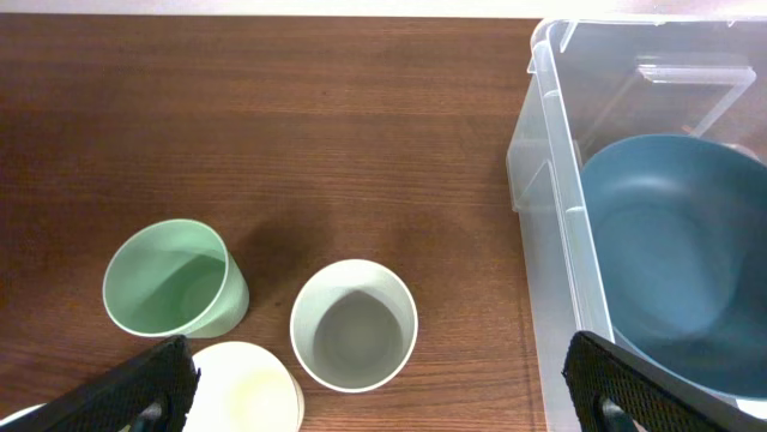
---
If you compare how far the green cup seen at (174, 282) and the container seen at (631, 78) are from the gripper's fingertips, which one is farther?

The container.

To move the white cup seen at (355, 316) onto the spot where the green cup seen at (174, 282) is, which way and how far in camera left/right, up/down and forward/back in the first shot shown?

Left: 14.4cm, then up: 2.8cm, then back: 0.5cm.

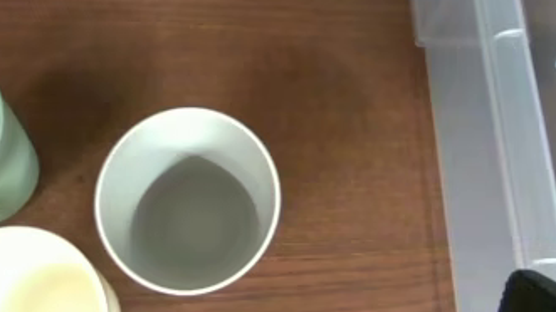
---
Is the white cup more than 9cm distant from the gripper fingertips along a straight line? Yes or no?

Yes.

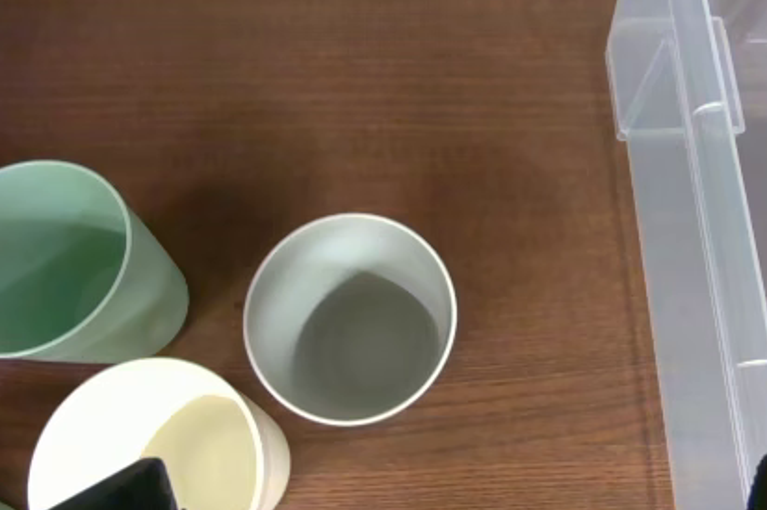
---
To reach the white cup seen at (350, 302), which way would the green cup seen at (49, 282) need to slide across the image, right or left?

Right.

